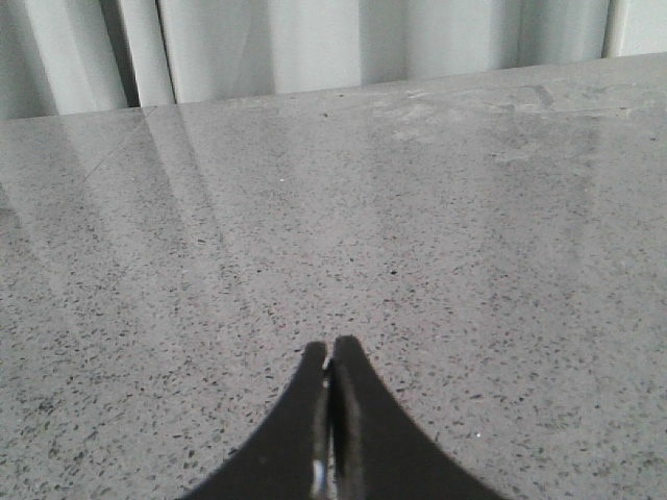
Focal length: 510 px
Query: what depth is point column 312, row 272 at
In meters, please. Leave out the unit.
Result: 0.279
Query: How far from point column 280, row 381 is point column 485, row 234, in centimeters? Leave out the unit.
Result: 15.1
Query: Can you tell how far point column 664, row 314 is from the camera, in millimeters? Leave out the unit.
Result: 223
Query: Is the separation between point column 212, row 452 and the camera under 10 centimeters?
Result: nope
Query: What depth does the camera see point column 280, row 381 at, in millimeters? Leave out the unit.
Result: 210
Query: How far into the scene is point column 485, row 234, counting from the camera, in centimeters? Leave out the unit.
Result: 29.5
